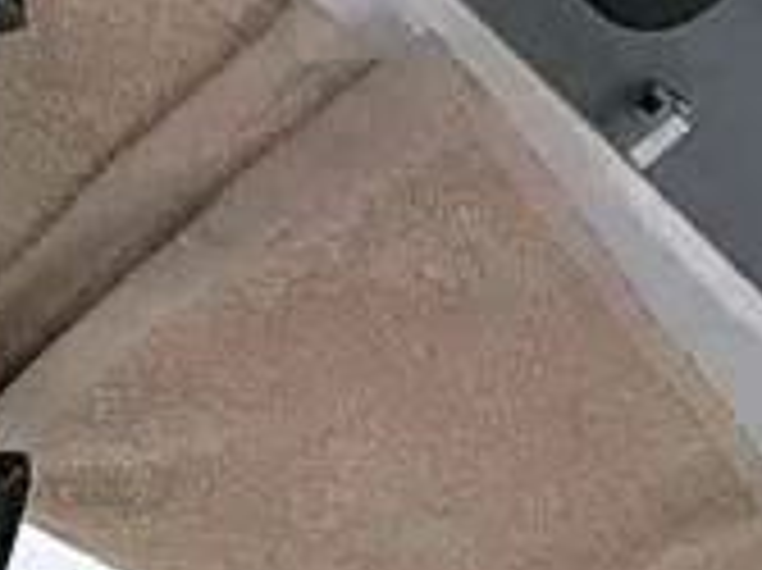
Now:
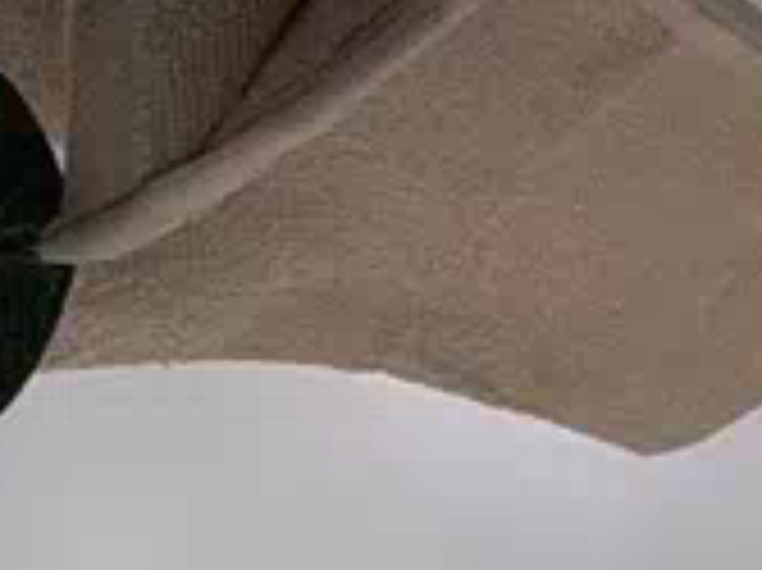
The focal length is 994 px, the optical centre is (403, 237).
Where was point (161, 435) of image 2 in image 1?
out of view
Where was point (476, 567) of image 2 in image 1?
out of view
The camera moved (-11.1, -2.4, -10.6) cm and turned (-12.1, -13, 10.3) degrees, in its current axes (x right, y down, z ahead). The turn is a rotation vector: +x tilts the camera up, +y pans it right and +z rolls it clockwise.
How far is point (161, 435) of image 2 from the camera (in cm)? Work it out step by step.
In image 1: out of view, so can't triangulate
Estimated depth ≈ 44.8 cm
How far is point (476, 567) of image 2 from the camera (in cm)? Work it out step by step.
In image 1: out of view, so can't triangulate
Estimated depth ≈ 56.3 cm
